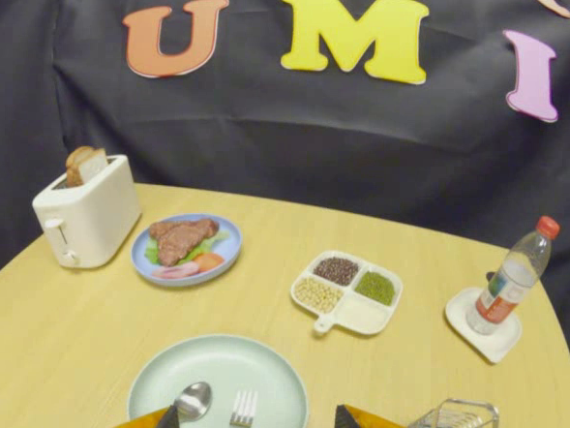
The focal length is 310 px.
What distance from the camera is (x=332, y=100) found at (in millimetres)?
728

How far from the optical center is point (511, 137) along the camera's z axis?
646mm

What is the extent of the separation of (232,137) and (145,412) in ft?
2.46

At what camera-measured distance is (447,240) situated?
0.68 m

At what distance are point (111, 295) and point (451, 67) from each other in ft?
3.06

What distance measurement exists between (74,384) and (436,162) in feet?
2.98

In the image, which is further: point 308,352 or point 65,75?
point 65,75

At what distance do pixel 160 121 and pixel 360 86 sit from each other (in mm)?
554

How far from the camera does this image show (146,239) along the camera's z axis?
552 mm

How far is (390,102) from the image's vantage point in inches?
27.51

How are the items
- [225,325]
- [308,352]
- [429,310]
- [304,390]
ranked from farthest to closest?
[429,310] > [225,325] > [308,352] > [304,390]

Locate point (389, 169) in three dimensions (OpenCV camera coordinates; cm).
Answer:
(27.0, -14.0, 77.9)

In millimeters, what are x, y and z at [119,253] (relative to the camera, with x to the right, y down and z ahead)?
(-320, 75, 541)

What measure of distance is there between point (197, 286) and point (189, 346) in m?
0.15

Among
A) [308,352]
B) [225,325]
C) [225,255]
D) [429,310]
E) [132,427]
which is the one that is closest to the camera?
[132,427]

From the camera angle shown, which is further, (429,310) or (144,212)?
(144,212)

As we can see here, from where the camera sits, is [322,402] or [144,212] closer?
[322,402]

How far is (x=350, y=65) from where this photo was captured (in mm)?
678

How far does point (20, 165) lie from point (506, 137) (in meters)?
1.38

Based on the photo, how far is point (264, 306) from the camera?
17.53 inches

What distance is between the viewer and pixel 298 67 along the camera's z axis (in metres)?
0.70

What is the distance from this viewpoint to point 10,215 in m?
0.70

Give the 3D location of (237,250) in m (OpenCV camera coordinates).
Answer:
(-0.080, 0.069, 0.521)
